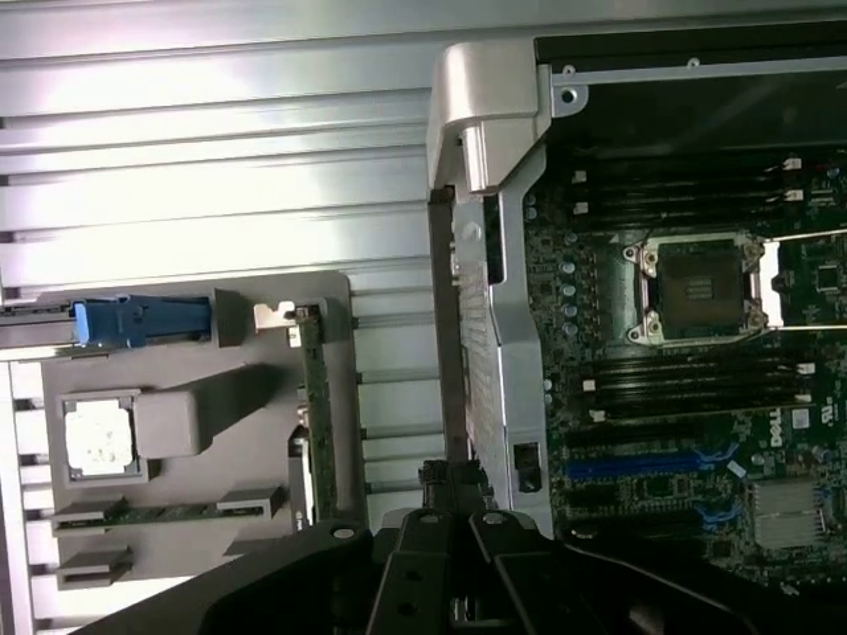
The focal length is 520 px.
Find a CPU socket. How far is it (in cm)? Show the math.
Location: (698, 283)
Edges: (637, 292), (760, 286)
Span in the image = √((760 - 637)² + (292 - 286)²) = 123 px
Physical span ≈ 8.4 cm
Depth = focal length · physical span / span in the image = 520 · 8.4 / 123 = 35.5 cm
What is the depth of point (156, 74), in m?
0.364
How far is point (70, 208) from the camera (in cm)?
36.9
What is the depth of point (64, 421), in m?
0.354
